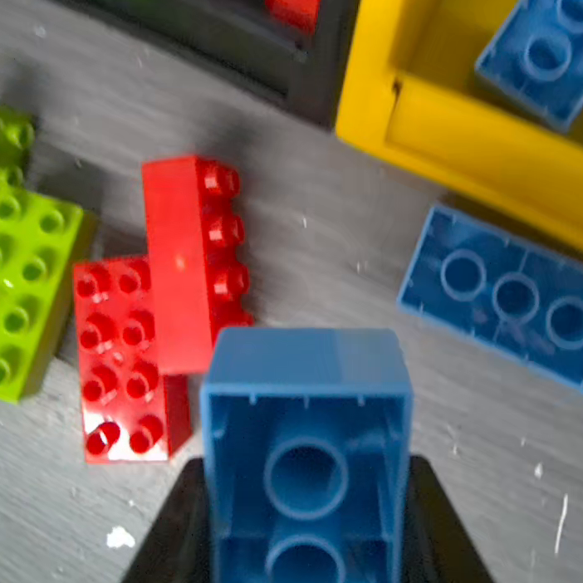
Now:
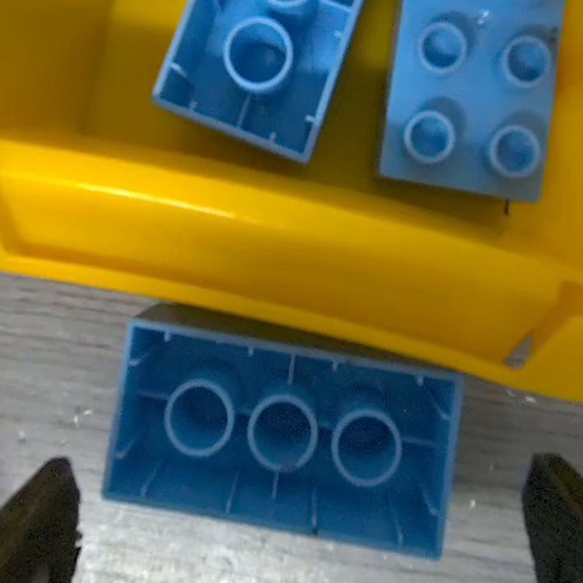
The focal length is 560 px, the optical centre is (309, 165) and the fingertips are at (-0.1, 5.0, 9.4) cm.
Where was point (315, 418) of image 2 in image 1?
[538, 295]
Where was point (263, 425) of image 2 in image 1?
[502, 292]
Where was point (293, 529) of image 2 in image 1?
[512, 358]
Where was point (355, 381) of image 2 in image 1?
[570, 280]
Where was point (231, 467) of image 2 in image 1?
[474, 314]
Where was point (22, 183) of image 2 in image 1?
[415, 107]
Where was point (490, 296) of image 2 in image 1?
out of view
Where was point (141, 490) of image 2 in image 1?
[419, 310]
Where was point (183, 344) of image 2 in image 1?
[462, 227]
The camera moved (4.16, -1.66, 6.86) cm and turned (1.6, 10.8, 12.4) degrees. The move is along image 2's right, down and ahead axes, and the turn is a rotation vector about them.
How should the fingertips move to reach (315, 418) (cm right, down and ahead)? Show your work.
Same point in image 1: (538, 295)
Lens distortion: small
Corrected for the turn = (538, 295) rotated by (-1.6, -10.8, -12.4) degrees = (446, 265)
Shift in y = 265 - 418 = -153 px
Pixels from centre = 265 - 165 = 100 px
Depth = (focal length * move down - pixels from centre * move ahead) / shift = (560 * (-1.66) - 100 * 6.86) / (-153) = (-929.6 - 686) / (-153) = -1615.6 / (-153) = 10.6 cm
Right of the camera: about 0.1 cm
Down from the camera: about 4.5 cm
From the fingertips = (right, down, depth) - fingertips = (0.1, 4.5, 10.6) - (-0.1, 5.0, 9.4) = (0.2, -0.5, 1.2) cm
Would the fingertips close on that exact spot? maybe
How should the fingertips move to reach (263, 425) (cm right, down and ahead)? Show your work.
Same point in image 1: (502, 292)
Lens distortion: small
Corrected for the turn = (502, 292) rotated by (-1.6, -10.8, -12.4) degrees = (414, 270)
Shift in y = 270 - 425 = -155 px
Pixels from centre = 270 - 165 = 105 px
Depth = (focal length * move down - pixels from centre * move ahead) / shift = (560 * (-1.66) - 105 * 6.86) / (-155) = (-929.6 - 720.3) / (-155) = -1649.9 / (-155) = 10.6 cm
Right of the camera: about -0.9 cm
Down from the camera: about 4.6 cm
From the fingertips = (right, down, depth) - fingertips = (-0.9, 4.6, 10.6) - (-0.1, 5.0, 9.4) = (-0.8, -0.4, 1.2) cm
Would the fingertips close on that exact spot? maybe
